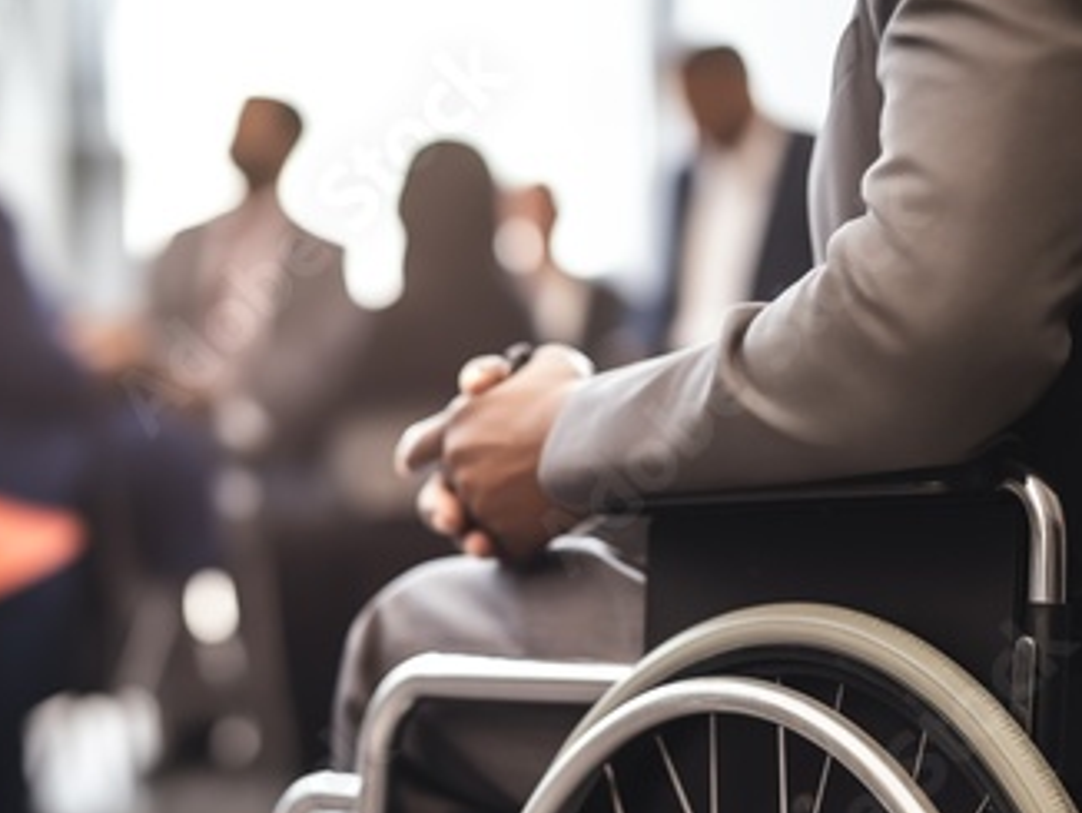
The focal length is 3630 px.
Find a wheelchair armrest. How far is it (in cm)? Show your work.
Pixel: (874, 555)
Endpoints: (652, 552), (1063, 559)
Span in pixels = sqrt((1063 - 652)^2 + (559 - 552)^2) = 411 px
Physical span: about 22.9 cm
Distance = focal length * physical span / span in pixels = 3630 * 22.9 / 411 = 202.3 cm
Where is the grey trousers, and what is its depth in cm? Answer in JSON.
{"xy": [486, 622], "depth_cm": 228.5}
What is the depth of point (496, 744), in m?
2.237
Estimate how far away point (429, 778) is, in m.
2.283
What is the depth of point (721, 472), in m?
2.067
